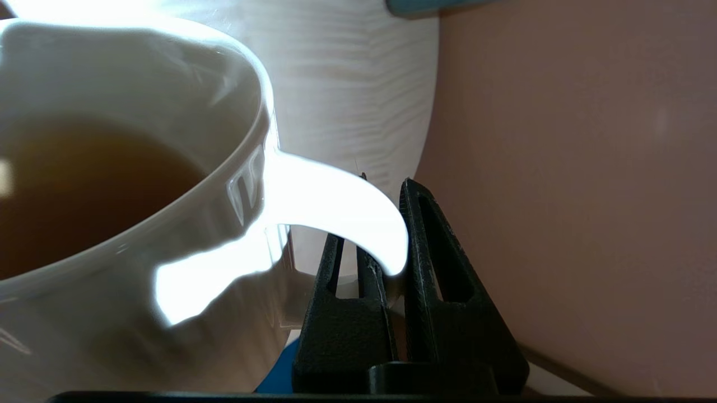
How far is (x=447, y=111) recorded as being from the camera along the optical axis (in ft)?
1.627

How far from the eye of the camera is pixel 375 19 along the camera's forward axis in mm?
361

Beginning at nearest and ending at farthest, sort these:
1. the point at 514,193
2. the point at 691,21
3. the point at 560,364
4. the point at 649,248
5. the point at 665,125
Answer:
1. the point at 691,21
2. the point at 665,125
3. the point at 649,248
4. the point at 514,193
5. the point at 560,364

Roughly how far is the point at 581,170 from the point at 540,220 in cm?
8.7

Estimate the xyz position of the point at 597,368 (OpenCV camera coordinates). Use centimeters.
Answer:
(33.5, 23.1, 49.2)

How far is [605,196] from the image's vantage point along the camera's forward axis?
0.396 metres

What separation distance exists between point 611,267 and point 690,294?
7.2 cm

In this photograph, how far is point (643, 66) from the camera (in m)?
0.326

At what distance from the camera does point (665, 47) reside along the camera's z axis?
31.1 centimetres

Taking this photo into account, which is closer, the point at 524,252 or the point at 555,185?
the point at 555,185

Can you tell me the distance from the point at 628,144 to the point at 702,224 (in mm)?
102

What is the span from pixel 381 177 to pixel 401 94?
99 millimetres

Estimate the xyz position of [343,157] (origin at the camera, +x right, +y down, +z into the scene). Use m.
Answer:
(-0.015, -0.045, 0.359)

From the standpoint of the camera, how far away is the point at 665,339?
1.353 ft

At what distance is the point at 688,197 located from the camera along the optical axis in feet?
1.125

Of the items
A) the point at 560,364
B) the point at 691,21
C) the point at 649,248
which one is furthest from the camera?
the point at 560,364

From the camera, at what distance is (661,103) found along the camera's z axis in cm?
32.9

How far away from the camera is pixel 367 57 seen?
0.362 metres

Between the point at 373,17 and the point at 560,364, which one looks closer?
the point at 373,17

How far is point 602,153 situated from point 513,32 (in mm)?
164

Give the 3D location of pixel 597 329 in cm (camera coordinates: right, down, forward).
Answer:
(31.7, 16.9, 46.8)

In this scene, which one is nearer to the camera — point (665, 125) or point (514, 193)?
point (665, 125)

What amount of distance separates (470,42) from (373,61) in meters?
0.145
